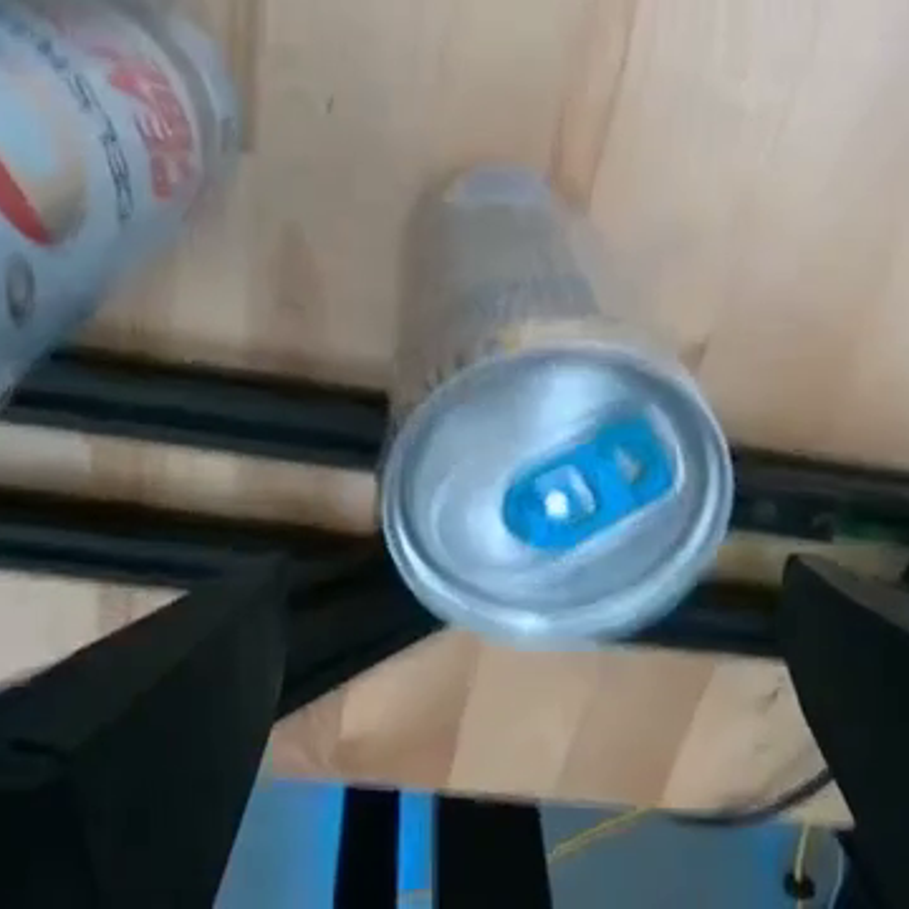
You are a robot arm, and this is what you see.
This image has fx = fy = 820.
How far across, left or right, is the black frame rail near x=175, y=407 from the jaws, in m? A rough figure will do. 0.10 left
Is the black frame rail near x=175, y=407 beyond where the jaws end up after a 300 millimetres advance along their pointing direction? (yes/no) no
